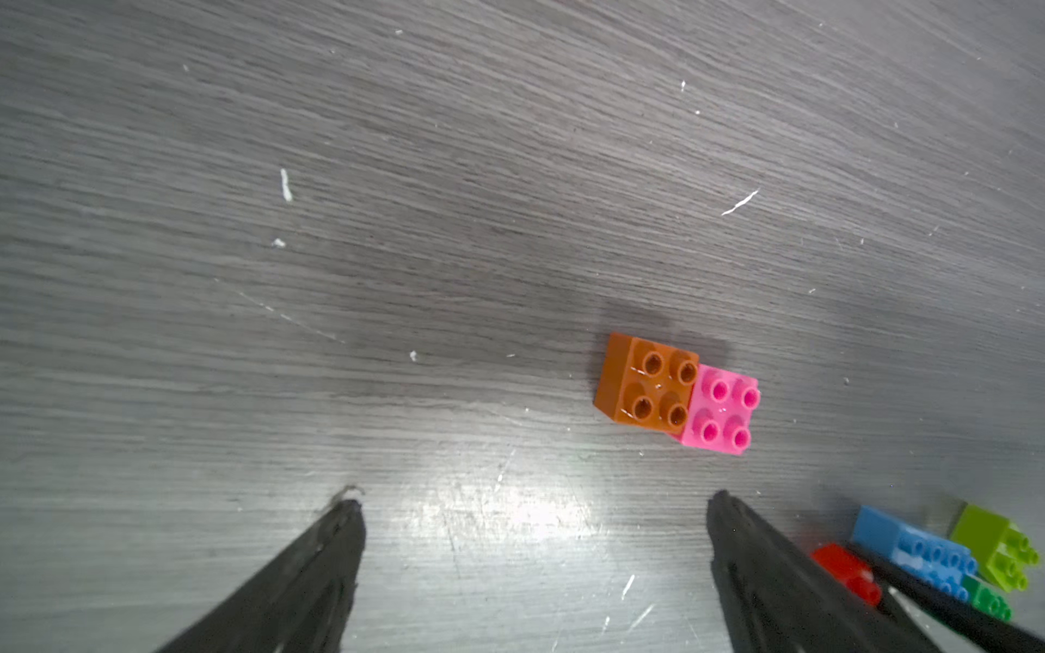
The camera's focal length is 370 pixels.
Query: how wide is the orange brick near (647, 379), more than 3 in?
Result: no
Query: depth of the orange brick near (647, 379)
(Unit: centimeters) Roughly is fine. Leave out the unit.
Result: 14
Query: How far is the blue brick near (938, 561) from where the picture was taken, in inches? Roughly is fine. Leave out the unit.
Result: 7
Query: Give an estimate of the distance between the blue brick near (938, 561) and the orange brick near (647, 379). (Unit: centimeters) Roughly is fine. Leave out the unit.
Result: 19
